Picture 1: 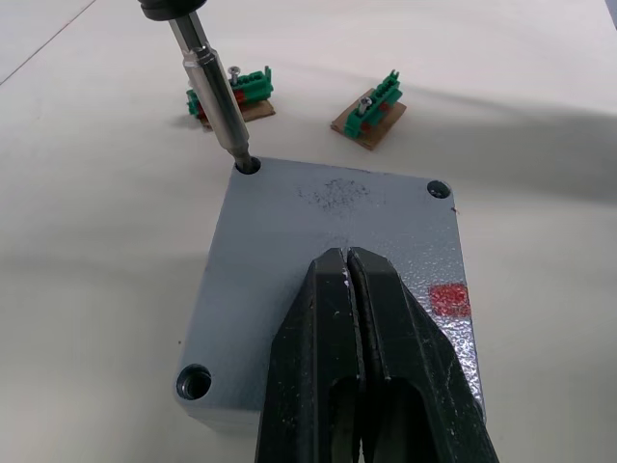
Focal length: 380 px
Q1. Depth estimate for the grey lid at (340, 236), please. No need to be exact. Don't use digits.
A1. One hundred ten millimetres.

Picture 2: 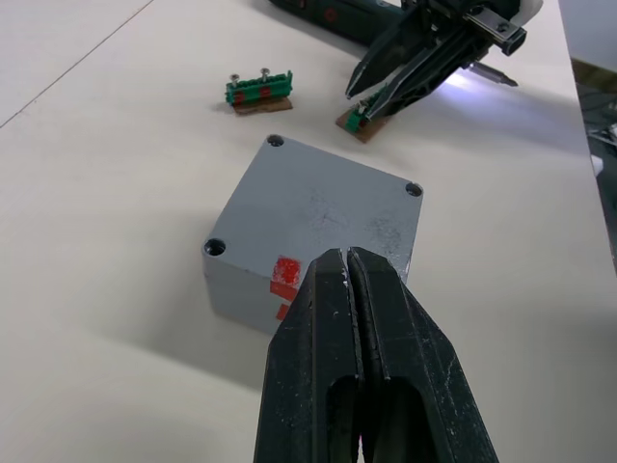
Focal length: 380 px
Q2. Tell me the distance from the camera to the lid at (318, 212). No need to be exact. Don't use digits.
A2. One hundred sixty millimetres.

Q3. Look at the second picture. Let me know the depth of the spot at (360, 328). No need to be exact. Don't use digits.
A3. Sixty-eight millimetres.

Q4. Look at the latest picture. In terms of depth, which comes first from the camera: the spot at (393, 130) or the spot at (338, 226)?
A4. The spot at (338, 226).

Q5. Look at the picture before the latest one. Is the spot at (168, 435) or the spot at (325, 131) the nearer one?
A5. The spot at (168, 435).

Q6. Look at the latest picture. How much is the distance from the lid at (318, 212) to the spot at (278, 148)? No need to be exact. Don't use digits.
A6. Forty millimetres.

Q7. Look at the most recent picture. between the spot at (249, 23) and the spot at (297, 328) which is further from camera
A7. The spot at (249, 23).

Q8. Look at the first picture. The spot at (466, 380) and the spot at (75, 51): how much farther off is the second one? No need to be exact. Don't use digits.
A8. One hundred seventy-six millimetres.

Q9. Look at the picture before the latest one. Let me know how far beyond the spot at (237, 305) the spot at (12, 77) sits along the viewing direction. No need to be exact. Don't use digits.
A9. One hundred twenty-two millimetres.

